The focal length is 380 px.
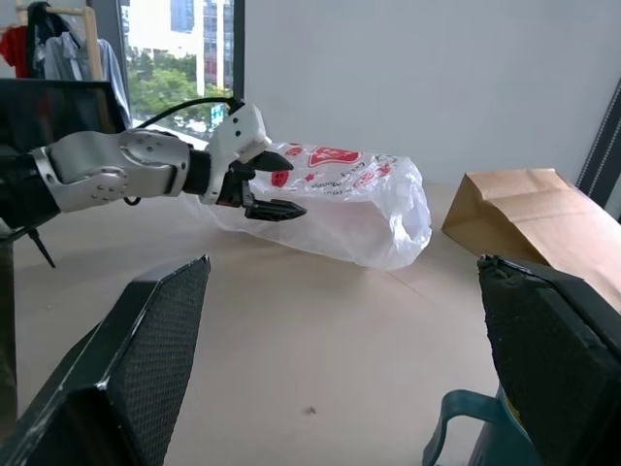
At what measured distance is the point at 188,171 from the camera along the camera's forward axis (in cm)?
38.4

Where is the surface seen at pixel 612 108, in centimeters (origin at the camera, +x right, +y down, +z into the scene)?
(63.0, -25.6, 77.4)

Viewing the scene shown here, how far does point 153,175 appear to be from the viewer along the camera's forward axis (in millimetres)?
360

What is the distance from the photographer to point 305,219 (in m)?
0.485

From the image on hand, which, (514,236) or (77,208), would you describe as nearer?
(77,208)

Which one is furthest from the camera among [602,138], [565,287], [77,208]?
[602,138]

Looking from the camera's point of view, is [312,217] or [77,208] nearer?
[77,208]

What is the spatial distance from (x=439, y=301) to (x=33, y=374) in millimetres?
368

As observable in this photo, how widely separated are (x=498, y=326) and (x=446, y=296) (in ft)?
1.125

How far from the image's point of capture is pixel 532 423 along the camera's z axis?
7.4cm

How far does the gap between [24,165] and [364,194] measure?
330 millimetres

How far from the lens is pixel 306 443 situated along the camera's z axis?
0.803ft

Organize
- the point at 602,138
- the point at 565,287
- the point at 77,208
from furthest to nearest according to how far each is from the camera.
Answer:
1. the point at 602,138
2. the point at 77,208
3. the point at 565,287

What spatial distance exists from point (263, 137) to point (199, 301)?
295 millimetres

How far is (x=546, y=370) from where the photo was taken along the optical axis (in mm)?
71

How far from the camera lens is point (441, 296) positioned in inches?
16.21

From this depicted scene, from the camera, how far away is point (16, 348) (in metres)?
0.312

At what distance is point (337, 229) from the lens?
0.473 meters

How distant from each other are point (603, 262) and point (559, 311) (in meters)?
0.471

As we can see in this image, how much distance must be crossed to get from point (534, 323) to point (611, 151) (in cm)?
94.7

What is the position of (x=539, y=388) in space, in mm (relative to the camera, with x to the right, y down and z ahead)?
(45, 30, 73)

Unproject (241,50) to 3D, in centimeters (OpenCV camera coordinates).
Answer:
(-17.7, -50.4, 105.3)

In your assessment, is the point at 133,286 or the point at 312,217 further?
the point at 312,217
